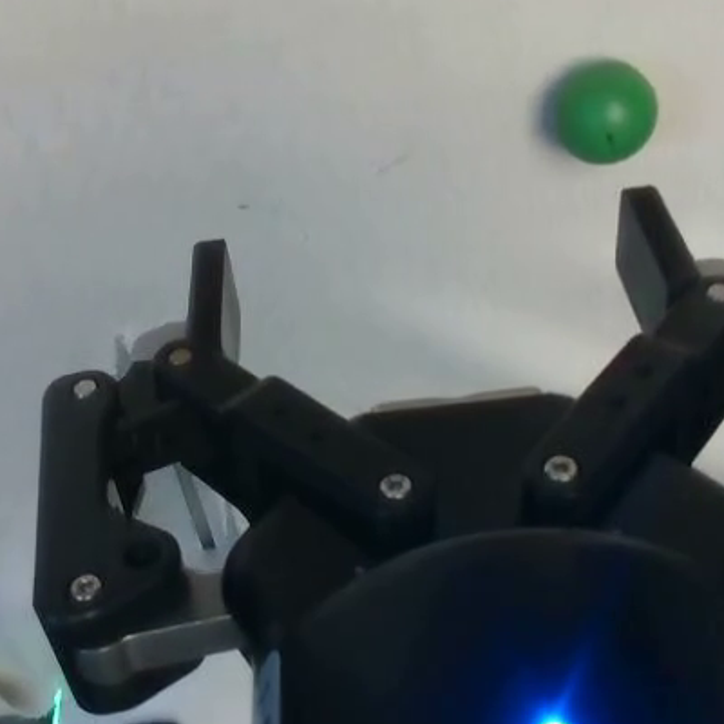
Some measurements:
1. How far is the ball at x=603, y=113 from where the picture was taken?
0.464 m, roughly.
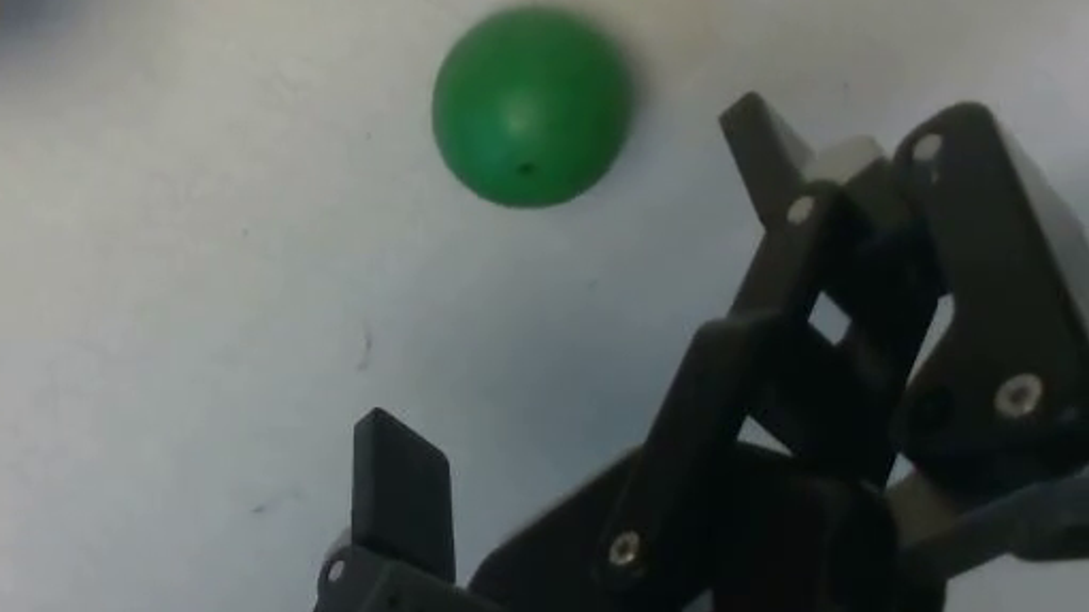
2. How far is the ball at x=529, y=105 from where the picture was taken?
0.276 m, roughly.
